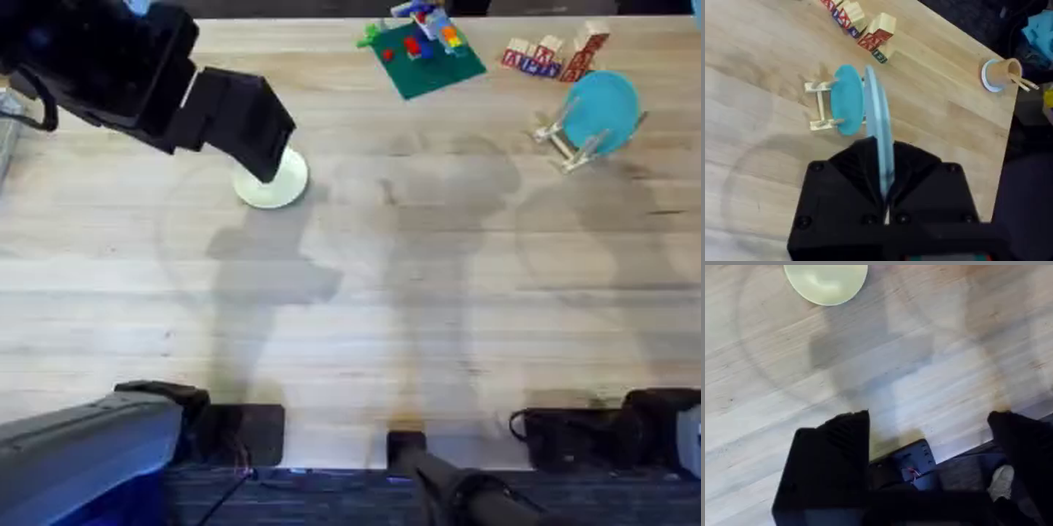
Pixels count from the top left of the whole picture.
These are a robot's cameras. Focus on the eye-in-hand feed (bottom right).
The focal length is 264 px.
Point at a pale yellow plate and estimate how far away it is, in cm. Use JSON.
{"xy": [827, 279], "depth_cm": 37.5}
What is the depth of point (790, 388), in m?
0.43
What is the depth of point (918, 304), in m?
0.41
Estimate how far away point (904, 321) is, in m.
0.42
